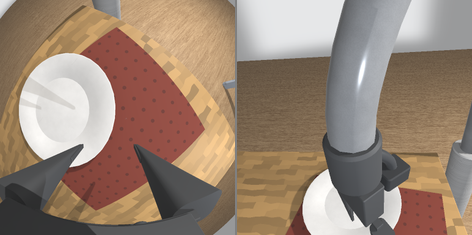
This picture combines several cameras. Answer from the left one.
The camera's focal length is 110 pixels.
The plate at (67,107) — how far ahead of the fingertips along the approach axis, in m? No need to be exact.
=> Looks like 0.08 metres.
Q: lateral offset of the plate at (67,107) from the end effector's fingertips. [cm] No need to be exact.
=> Best guess: 9 centimetres left.
